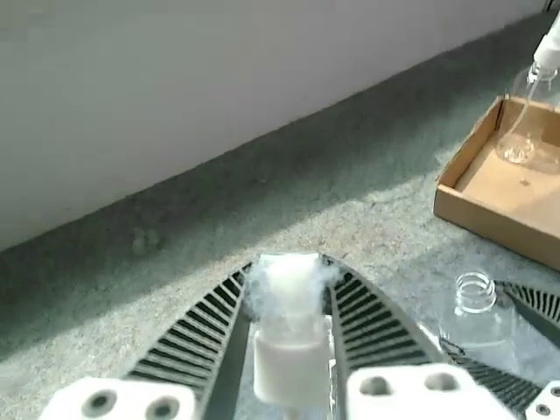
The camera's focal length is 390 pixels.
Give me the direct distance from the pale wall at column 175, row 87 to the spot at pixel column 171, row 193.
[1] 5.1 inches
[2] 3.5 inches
[1] 5.1 inches

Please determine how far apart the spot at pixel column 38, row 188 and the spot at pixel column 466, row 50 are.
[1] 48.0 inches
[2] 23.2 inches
[2] 23.2 inches

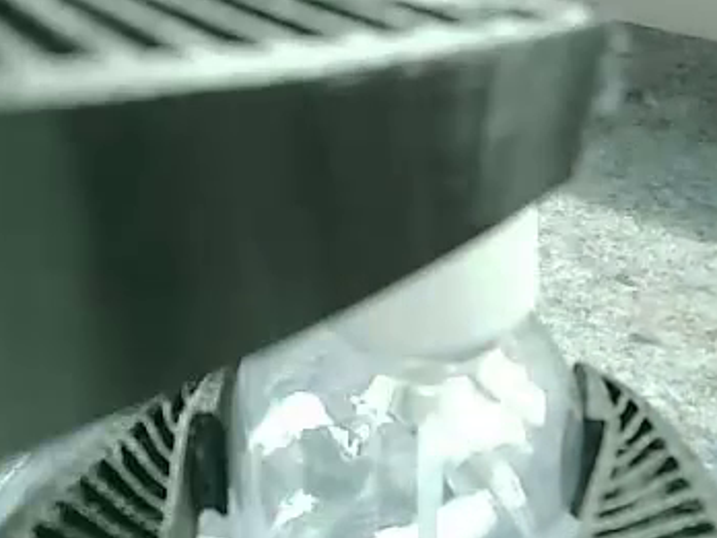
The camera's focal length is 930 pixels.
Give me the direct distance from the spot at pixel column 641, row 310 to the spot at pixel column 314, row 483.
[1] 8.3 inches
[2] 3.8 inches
[1] 8.3 inches

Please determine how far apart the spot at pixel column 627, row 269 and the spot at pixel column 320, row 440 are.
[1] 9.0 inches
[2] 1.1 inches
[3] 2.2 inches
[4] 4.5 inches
[1] 9.0 inches

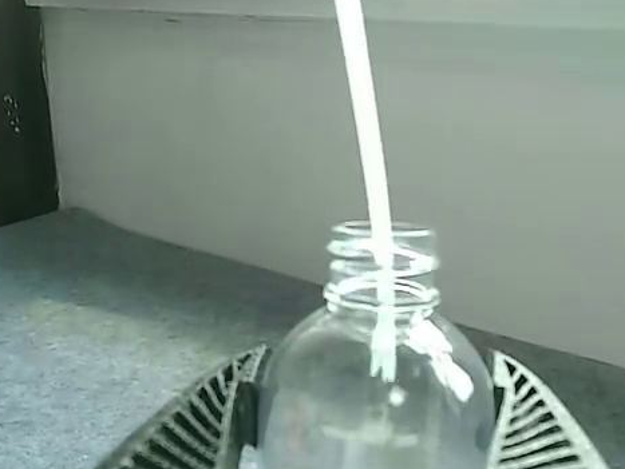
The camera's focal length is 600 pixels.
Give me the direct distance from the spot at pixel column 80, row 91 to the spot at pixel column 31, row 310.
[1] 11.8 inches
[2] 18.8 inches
[1] 11.8 inches

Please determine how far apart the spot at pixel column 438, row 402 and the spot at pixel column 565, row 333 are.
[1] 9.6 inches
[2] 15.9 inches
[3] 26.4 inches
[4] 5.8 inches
[2] 15.9 inches

